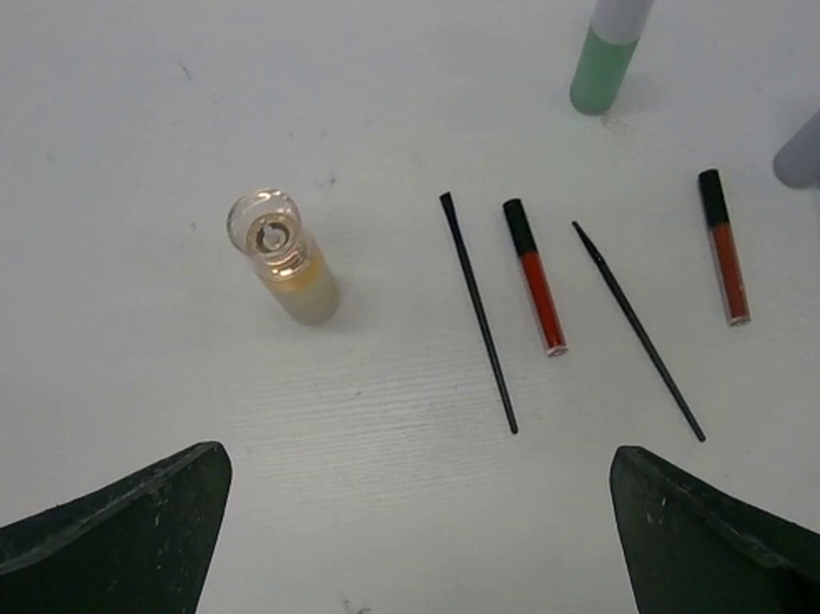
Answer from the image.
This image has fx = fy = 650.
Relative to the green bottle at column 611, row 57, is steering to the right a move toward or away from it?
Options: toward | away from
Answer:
toward
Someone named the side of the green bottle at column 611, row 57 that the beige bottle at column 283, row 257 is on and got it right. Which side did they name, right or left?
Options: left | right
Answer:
left
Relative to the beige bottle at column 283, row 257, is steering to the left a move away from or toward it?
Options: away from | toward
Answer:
toward
